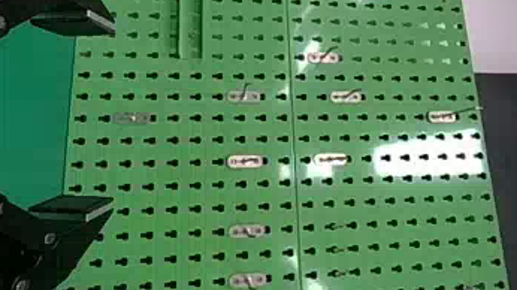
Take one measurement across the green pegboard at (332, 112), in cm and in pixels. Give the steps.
Actual size ≈ 109.5 cm
Edge pixels: (72, 112), (477, 112)
Apparent size = 477 − 72 = 405 px
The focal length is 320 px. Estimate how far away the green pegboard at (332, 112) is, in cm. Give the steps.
Depth = focal length × actual size ÷ apparent size = 320 × 109.5 ÷ 405 = 86.5 cm
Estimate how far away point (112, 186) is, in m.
0.766
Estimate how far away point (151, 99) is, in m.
0.835
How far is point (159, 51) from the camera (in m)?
0.841
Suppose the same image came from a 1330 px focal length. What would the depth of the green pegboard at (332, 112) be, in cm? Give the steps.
Depth = focal length × actual size ÷ apparent size = 1330 × 109.5 ÷ 405 = 359.6 cm
